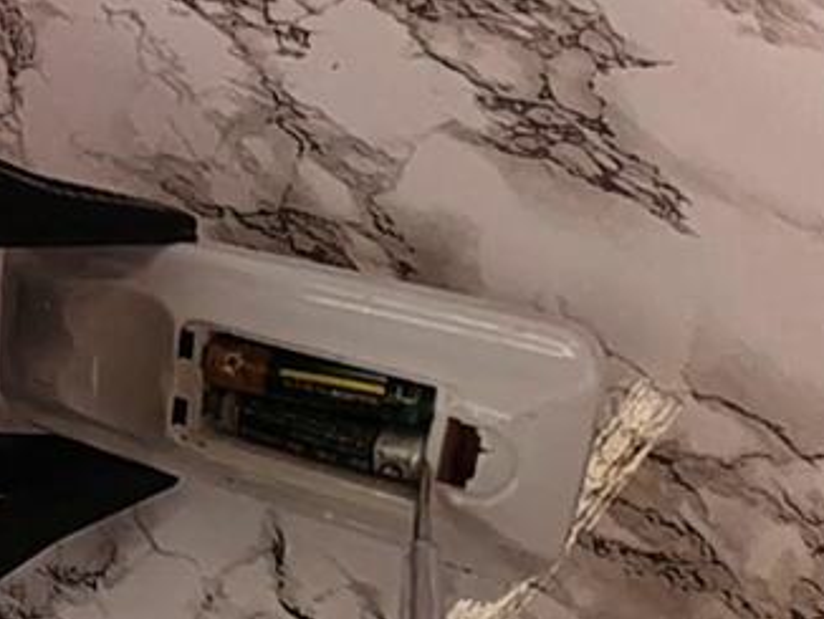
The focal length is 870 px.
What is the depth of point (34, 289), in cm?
17.0
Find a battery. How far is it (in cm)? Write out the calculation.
Position in the image: (251, 370)
Endpoints: (206, 357), (432, 414)
Size in pixels = √((432 − 206)² + (414 − 357)²) = 233 px
Actual size ≈ 4.4 cm
Distance from the camera = focal length × actual size / size in pixels = 870 × 4.4 / 233 = 16.4 cm
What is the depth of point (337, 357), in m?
0.153
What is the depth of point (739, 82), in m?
0.241
